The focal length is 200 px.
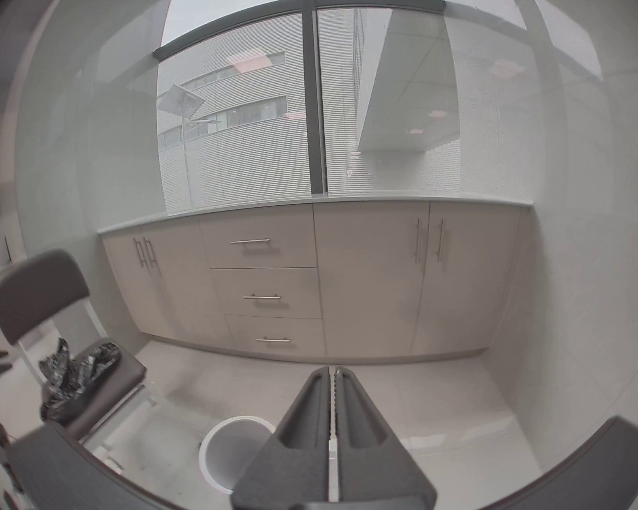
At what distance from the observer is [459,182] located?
988mm

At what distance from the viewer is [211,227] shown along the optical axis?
0.717 metres

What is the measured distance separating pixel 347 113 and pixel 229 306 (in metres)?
1.115

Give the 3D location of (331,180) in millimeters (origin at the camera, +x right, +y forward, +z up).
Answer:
(65, 1083, 410)

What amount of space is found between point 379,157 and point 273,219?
2.344ft

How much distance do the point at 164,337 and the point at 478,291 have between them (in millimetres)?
1745

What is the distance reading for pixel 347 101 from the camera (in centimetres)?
92.6

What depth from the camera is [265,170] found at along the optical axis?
3.709 ft

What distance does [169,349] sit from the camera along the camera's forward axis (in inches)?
41.78

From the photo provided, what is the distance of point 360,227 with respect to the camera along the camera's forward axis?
64.3cm

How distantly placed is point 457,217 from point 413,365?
28.82 inches

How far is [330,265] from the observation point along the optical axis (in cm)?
70.3

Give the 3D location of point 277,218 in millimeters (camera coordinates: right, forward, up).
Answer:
(-137, 672, 123)

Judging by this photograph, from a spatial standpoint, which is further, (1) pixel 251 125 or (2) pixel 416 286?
(1) pixel 251 125

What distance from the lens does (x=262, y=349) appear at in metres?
0.898

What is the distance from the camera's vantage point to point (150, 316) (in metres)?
0.967

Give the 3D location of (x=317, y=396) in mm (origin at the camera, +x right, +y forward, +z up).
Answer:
(-1, 61, -48)

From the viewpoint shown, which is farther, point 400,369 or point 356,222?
point 400,369

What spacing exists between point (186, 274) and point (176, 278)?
0.259 ft

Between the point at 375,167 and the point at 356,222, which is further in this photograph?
the point at 375,167

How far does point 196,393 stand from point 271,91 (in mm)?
1618

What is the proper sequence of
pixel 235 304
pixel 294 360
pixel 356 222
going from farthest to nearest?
pixel 294 360
pixel 235 304
pixel 356 222

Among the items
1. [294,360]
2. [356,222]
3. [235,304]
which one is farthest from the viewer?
[294,360]
